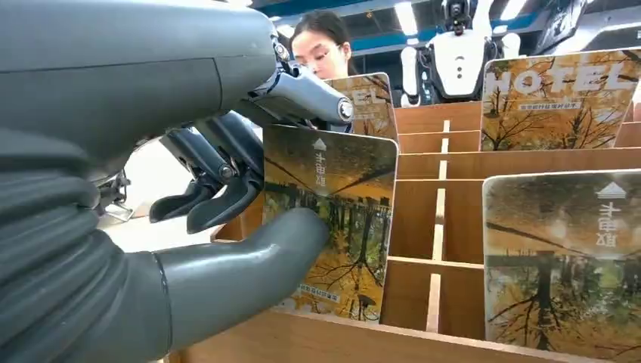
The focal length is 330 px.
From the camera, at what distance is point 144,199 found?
55.5 centimetres

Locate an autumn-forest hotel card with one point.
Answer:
(333, 219)

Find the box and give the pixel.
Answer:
(423, 219)

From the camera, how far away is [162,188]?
546 mm
